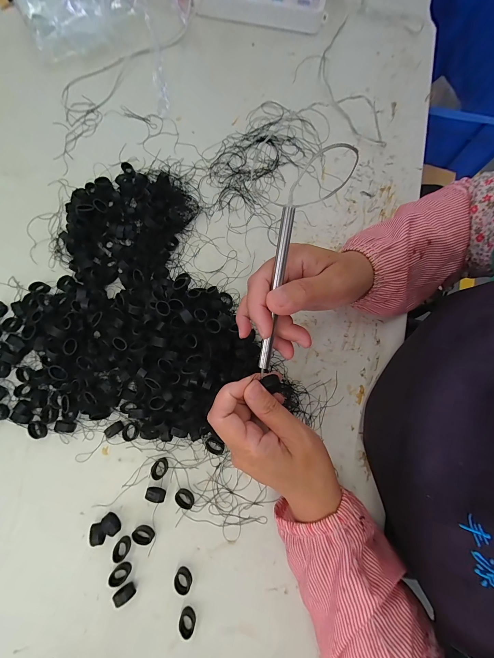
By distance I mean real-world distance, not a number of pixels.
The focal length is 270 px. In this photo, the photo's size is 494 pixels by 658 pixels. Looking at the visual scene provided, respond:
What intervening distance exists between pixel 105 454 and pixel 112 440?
0.077 ft

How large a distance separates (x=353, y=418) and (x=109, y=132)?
1.702 feet

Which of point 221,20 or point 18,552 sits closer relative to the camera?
point 18,552

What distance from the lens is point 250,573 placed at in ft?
0.89

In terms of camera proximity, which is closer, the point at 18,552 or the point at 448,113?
the point at 18,552

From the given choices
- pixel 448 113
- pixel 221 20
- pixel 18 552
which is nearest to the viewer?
pixel 18 552

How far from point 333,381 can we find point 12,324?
393 millimetres

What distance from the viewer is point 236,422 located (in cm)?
20.5

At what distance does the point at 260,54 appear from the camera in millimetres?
433

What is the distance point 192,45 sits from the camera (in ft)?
1.41

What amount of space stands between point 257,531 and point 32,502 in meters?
0.25

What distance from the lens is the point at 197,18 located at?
43.3 centimetres

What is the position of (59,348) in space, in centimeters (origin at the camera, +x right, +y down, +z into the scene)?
(-20.9, 2.2, 29.8)

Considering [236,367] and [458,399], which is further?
[236,367]

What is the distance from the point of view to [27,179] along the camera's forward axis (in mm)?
377

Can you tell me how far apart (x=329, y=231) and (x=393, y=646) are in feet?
1.31

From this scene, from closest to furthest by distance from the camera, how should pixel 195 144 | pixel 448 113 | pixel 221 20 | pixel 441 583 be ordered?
1. pixel 441 583
2. pixel 195 144
3. pixel 221 20
4. pixel 448 113

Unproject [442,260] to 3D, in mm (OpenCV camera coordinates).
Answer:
(210, -74, 286)

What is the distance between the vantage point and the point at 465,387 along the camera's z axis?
0.20 metres

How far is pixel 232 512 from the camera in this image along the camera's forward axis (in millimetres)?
284

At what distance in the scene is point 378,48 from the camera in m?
0.44

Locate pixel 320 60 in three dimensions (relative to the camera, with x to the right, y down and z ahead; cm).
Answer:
(11.7, -43.0, 42.8)

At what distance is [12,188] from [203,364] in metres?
0.38
